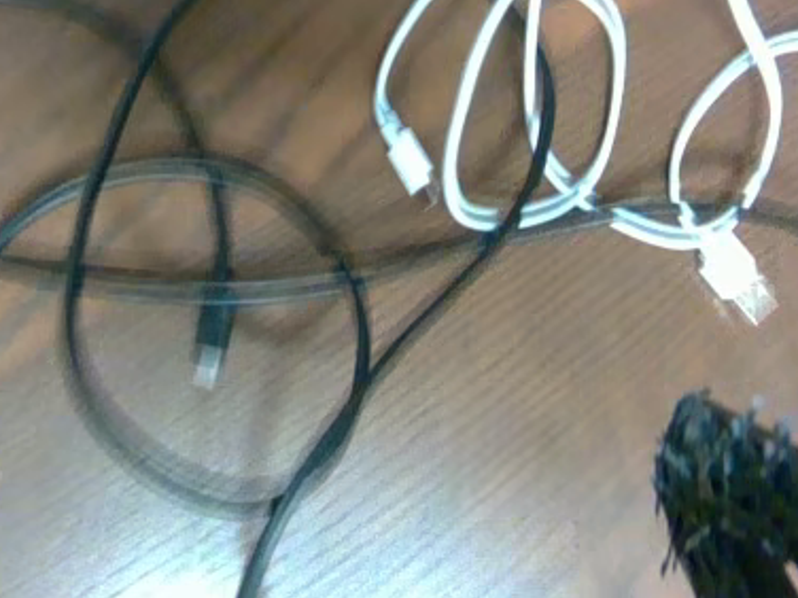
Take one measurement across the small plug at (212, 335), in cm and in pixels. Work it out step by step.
Physical size: about 3.3 cm
Endpoints: (203, 386), (222, 288)
Size in the image = sqrt((222 - 203)^2 + (386 - 288)^2) = 100 px
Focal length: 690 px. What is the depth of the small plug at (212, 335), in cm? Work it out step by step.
Depth = focal length * physical size / size in the image = 690 * 3.3 / 100 = 22.8 cm
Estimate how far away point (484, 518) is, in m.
0.231
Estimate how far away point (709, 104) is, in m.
0.246
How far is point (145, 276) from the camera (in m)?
0.231
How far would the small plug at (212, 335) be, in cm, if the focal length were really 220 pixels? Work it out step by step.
Depth = focal length * physical size / size in the image = 220 * 3.3 / 100 = 7.3 cm
